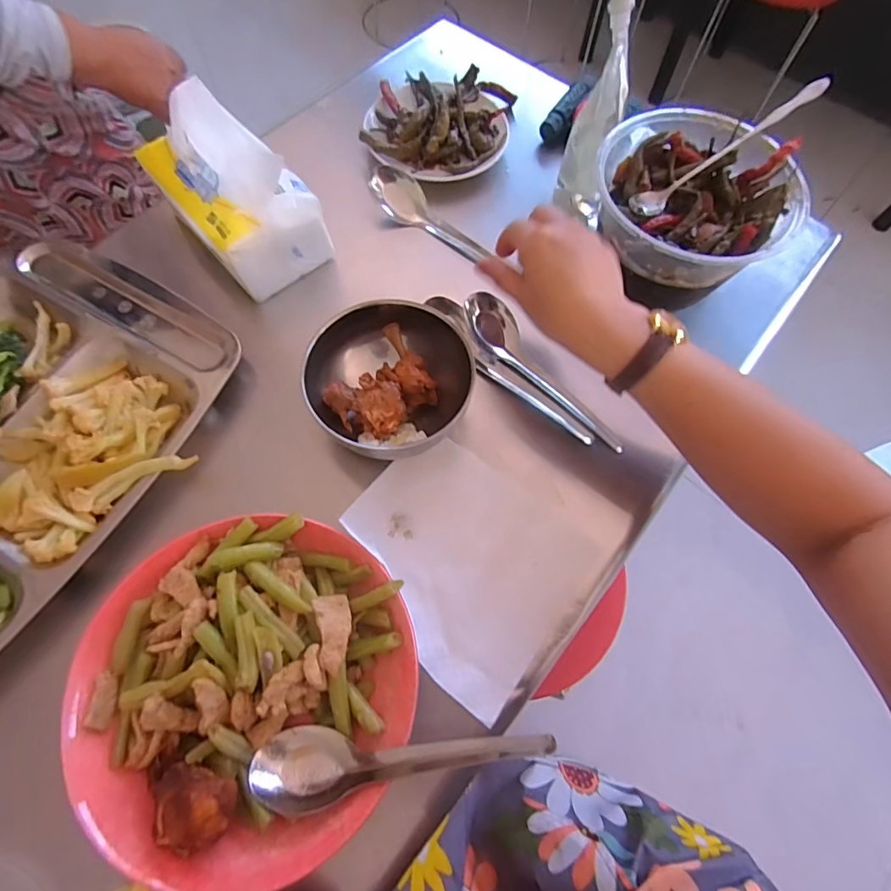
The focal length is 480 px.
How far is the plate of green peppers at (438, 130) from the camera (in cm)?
50.3
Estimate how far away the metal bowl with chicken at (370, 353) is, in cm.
38.7
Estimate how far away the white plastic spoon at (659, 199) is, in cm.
40.6
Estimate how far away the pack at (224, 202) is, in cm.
42.1
